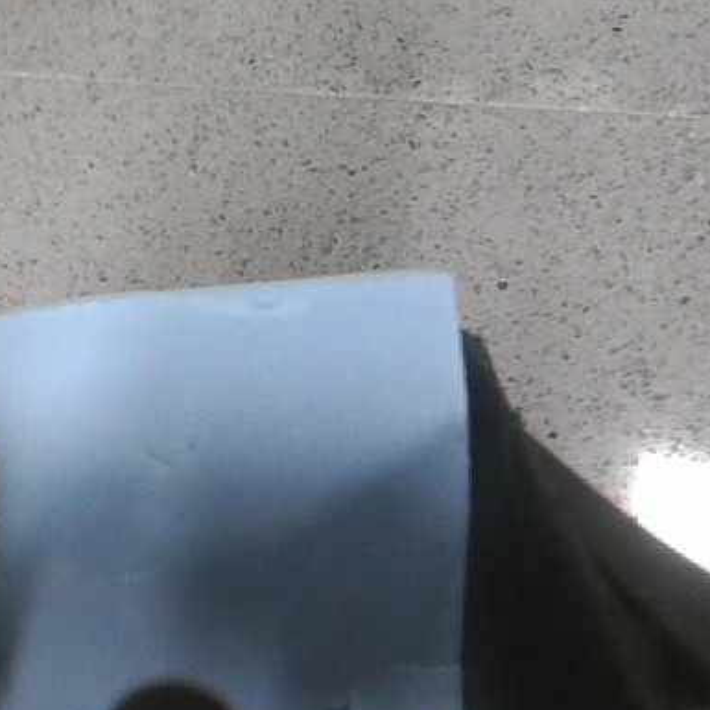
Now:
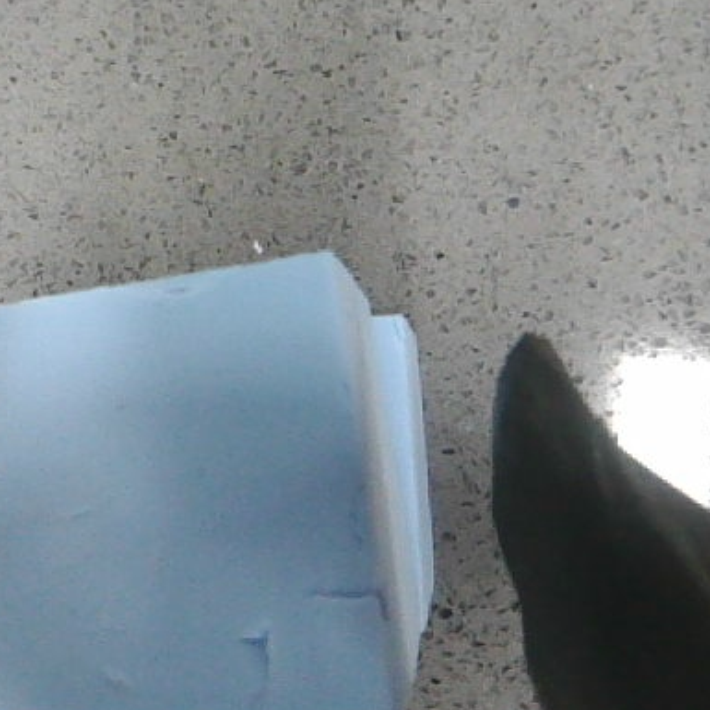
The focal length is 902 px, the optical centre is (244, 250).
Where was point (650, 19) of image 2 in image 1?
[617, 142]
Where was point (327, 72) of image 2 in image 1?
[352, 172]
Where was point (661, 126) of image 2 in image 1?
[625, 229]
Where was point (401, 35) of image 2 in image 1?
[414, 145]
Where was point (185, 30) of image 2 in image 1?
[236, 131]
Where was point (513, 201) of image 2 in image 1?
[502, 285]
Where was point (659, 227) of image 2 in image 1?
[621, 312]
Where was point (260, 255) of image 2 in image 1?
hidden
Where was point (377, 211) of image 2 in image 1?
hidden
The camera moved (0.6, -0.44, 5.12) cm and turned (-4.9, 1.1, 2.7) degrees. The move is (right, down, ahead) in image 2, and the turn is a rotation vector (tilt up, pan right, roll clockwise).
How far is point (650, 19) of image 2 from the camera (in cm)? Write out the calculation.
In image 1: (617, 142)
Lens distortion: small
Without the rotation = (617, 142) rotated by (4.9, -1.1, -2.7) degrees = (595, 47)
Disparity in x = 595 - 650 = -55 px
Pixels from centre = 595 - 244 = 351 px
Depth = (focal length * move right - pixels from centre * move ahead) / disparity = (902 * 0.6 - 351 * 5.12) / (-55) = (541.2 - 1797.12) / (-55) = -1255.92 / (-55) = 22.8 cm
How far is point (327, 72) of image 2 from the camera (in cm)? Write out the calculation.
In image 1: (352, 172)
Lens distortion: small
Without the rotation = (352, 172) rotated by (4.9, -1.1, -2.7) degrees = (330, 89)
Disparity in y = 89 - 72 = 17 px
Pixels from centre = 89 - 250 = -161 px
Depth = (focal length * move down - pixels from centre * move ahead) / disparity = (902 * (-0.44) - (-161) * 5.12) / 17 = (-396.88 - (-824.32)) / 17 = 427.44 / 17 = 25.1 cm
